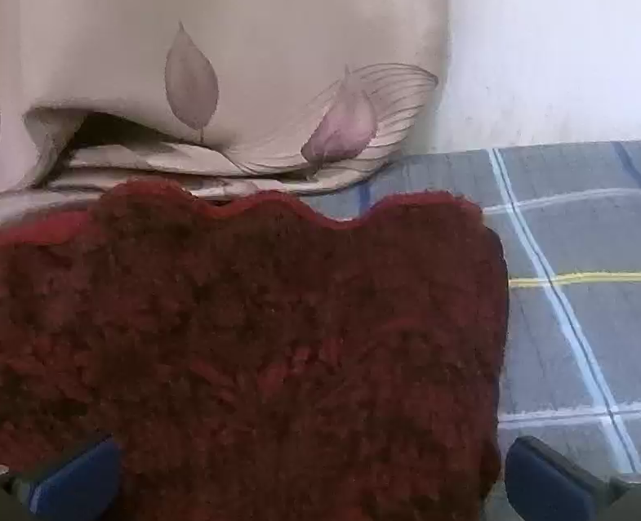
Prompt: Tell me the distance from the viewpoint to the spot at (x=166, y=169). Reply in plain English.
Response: In camera coordinates, the spot at (x=166, y=169) has a depth of 49.3 centimetres.

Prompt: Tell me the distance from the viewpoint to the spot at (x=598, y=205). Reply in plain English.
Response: In camera coordinates, the spot at (x=598, y=205) has a depth of 37.0 centimetres.

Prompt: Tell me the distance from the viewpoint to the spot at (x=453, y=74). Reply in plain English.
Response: In camera coordinates, the spot at (x=453, y=74) has a depth of 47.1 centimetres.

